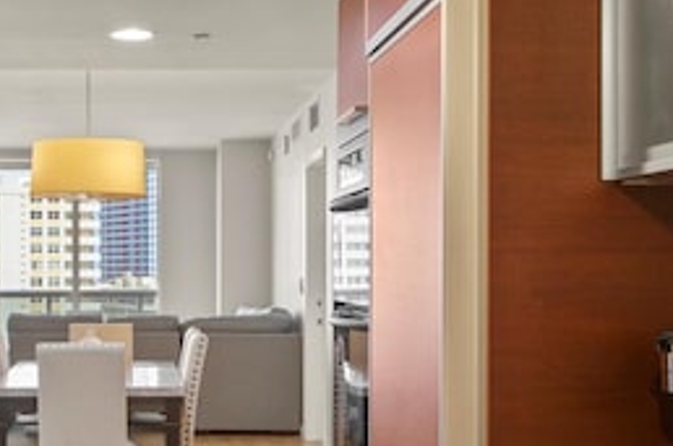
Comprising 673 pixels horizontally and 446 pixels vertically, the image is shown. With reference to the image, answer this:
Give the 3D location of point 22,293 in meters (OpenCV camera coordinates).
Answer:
(-3.46, 0.77, 11.54)

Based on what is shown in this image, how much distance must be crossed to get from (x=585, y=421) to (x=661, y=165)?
504mm

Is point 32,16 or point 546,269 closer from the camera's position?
point 546,269

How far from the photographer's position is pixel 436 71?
86.6 inches

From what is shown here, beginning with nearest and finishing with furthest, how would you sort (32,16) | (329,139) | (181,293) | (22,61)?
(32,16) < (22,61) < (329,139) < (181,293)

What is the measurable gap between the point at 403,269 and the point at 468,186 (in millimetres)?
382

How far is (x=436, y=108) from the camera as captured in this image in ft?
7.20

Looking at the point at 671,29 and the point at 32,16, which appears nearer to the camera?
the point at 671,29

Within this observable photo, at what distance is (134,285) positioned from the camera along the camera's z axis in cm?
1184

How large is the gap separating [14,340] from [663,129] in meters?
6.52

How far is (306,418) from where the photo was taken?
831cm

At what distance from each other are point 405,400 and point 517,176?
58 centimetres

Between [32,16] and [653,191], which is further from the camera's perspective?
[32,16]

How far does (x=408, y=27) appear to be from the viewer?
2.44 meters

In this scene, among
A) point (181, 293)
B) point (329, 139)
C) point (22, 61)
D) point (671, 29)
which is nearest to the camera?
point (671, 29)

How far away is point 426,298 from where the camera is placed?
2.23 m

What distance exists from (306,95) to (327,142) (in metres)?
1.01

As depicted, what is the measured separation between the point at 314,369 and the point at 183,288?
4.19 metres

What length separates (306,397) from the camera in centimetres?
830

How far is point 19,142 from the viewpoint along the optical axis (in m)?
11.3

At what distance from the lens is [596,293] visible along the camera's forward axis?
7.00ft

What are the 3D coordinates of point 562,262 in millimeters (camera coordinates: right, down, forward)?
(422, 78, 2129)

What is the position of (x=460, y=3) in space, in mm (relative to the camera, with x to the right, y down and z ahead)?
(226, -410, 2117)
